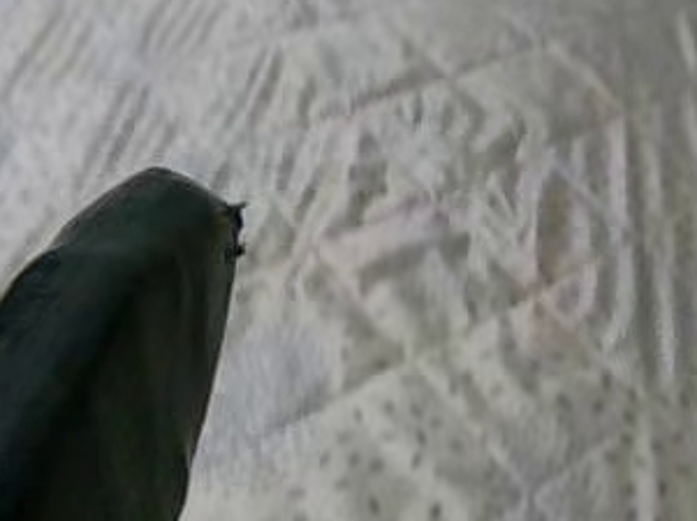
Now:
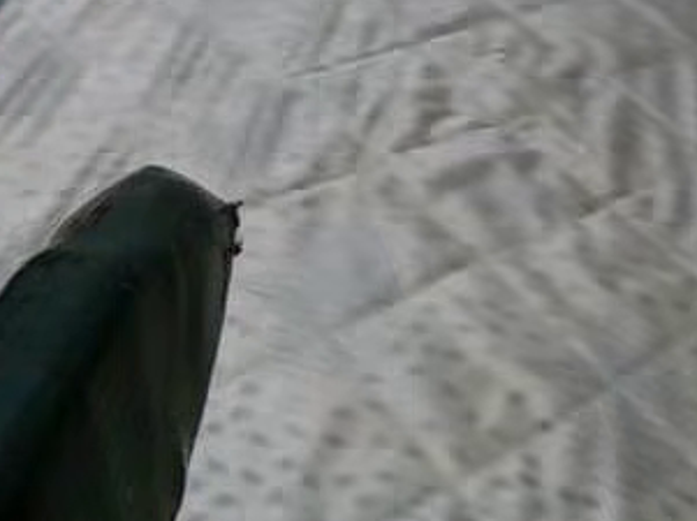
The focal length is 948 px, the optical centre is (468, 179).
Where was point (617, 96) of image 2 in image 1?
[547, 170]
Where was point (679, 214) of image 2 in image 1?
[601, 304]
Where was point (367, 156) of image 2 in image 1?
[299, 242]
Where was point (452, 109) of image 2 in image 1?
[385, 187]
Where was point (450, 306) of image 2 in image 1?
[376, 411]
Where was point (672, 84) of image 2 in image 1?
[602, 156]
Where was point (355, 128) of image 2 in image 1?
[288, 210]
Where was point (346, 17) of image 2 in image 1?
[282, 79]
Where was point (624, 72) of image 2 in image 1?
[555, 143]
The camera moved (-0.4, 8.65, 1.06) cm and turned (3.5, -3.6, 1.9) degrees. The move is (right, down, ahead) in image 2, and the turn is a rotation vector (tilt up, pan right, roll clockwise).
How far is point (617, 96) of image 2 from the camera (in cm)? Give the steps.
Same point in image 1: (547, 170)
Lens distortion: small
Without the rotation = (547, 170) rotated by (-3.5, 3.6, -1.9) degrees = (608, 224)
Shift in y = 224 - 96 = 128 px
Pixels from centre = 224 - 179 = 45 px
Depth = (focal length · move down - pixels from centre · move ahead) / shift = (948 · 8.65 - 45 · 1.06) / 128 = (8200.2 - 47.7) / 128 = 8152.5 / 128 = 63.7 cm
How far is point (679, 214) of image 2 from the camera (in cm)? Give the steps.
Same point in image 1: (601, 304)
Lens distortion: small
Without the rotation = (601, 304) rotated by (-3.5, 3.6, -1.9) degrees = (669, 360)
Shift in y = 360 - 214 = 146 px
Pixels from centre = 360 - 179 = 181 px
Depth = (focal length · move down - pixels from centre · move ahead) / shift = (948 · 8.65 - 181 · 1.06) / 146 = (8200.2 - 191.86) / 146 = 8008.34 / 146 = 54.9 cm
